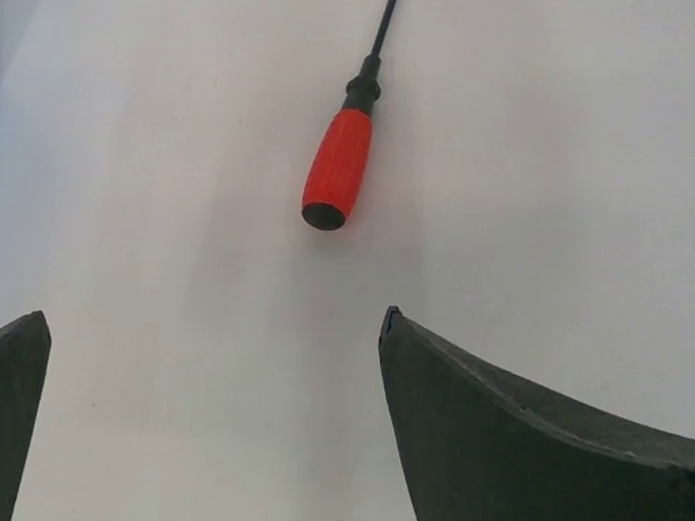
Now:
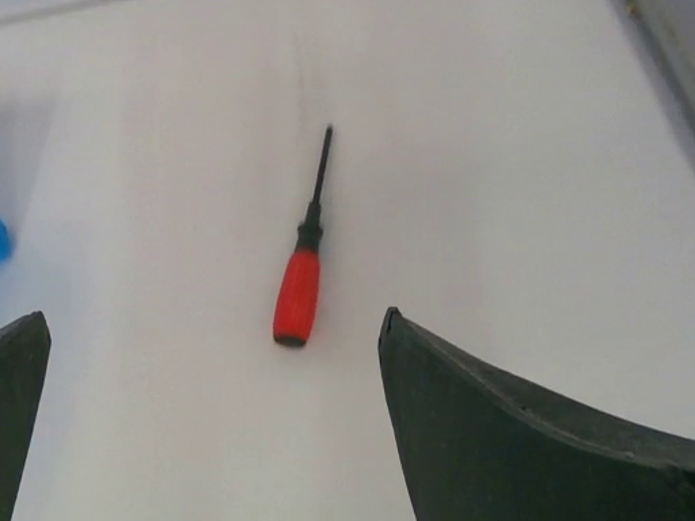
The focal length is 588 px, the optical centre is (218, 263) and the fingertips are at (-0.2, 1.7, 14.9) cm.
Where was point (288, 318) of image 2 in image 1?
[325, 186]
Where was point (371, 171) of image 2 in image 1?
[444, 32]
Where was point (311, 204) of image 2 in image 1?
[368, 57]
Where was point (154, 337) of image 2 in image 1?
[152, 202]
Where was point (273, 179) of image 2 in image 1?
[322, 30]
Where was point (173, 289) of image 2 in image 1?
[182, 148]
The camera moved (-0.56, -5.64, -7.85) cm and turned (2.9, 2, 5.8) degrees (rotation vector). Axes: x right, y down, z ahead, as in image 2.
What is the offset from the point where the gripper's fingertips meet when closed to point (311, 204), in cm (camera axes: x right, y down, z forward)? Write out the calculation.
In image 1: (368, 57)
Lens distortion: small
Corrected for the turn = (368, 57) rotated by (-2.9, -2, -5.8) degrees = (325, 79)
Shift in y = 79 - 204 = -125 px
Pixels from centre = 79 - 263 = -184 px
Depth = (focal length * move down - pixels from centre * move ahead) / shift = (588 * (-5.64) - (-184) * (-7.85)) / (-125) = (-3316.32 - 1444.4) / (-125) = -4760.72 / (-125) = 38.1 cm
Right of the camera = (x - centre x) * depth / focal length = (311 - 218) * 38.1 / 588 = 6.0 cm
Down from the camera = (y - centre y) * depth / focal length = (204 - 263) * 38.1 / 588 = -3.8 cm
From the fingertips = (right, down, depth) - fingertips = (6.0, -3.8, 38.1) - (-0.2, 1.7, 14.9) = (6.2, -5.5, 23.2) cm
Would the fingertips close on that exact spot? no
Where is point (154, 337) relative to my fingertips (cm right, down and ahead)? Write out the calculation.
In image 1: (152, 202)
Lens distortion: small
Corrected for the turn = (152, 202) rotated by (-2.9, -2, -5.8) degrees = (127, 240)
Shift in y = 240 - 337 = -97 px
Pixels from centre = 240 - 263 = -23 px
Depth = (focal length * move down - pixels from centre * move ahead) / shift = (588 * (-5.64) - (-23) * (-7.85)) / (-97) = (-3316.32 - 180.55) / (-97) = -3496.87 / (-97) = 36.1 cm
Right of the camera = (x - centre x) * depth / focal length = (154 - 218) * 36.1 / 588 = -3.9 cm
Down from the camera = (y - centre y) * depth / focal length = (337 - 263) * 36.1 / 588 = 4.5 cm
From the fingertips = (right, down, depth) - fingertips = (-3.9, 4.5, 36.1) - (-0.2, 1.7, 14.9) = (-3.7, 2.8, 21.2) cm
Would the fingertips close on that exact spot? no
